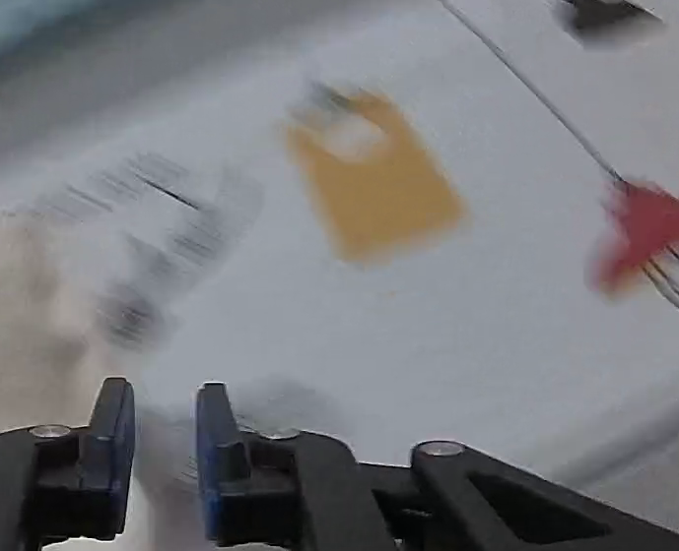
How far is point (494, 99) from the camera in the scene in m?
0.359

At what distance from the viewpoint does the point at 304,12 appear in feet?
1.526

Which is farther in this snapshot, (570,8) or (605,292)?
(570,8)

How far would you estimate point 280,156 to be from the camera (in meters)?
0.373

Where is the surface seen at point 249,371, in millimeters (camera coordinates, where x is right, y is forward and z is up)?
(-35, 291, -38)

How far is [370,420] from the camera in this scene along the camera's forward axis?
264 millimetres

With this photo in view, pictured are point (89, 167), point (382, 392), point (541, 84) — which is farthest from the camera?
point (89, 167)

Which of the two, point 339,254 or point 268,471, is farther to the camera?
point 339,254

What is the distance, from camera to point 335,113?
0.385m

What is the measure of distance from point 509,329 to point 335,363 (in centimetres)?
6.8

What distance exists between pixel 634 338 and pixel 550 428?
0.047 metres

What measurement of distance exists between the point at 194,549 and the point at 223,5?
1.325 feet

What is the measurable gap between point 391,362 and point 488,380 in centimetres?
3.8

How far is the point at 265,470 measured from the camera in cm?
9.8

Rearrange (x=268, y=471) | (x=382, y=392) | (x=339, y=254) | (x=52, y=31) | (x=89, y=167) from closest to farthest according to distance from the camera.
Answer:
1. (x=268, y=471)
2. (x=382, y=392)
3. (x=339, y=254)
4. (x=89, y=167)
5. (x=52, y=31)

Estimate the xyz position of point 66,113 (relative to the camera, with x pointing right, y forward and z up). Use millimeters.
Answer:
(-182, 467, 110)

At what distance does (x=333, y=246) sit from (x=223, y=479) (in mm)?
234

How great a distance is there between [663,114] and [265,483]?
29.9 cm

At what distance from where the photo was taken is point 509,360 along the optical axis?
26.5cm

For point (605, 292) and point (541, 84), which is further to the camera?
point (541, 84)

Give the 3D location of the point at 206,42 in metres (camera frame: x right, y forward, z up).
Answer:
(-0.086, 0.475, 0.157)

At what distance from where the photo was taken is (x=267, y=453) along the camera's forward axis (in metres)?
0.100

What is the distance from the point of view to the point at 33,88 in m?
0.505
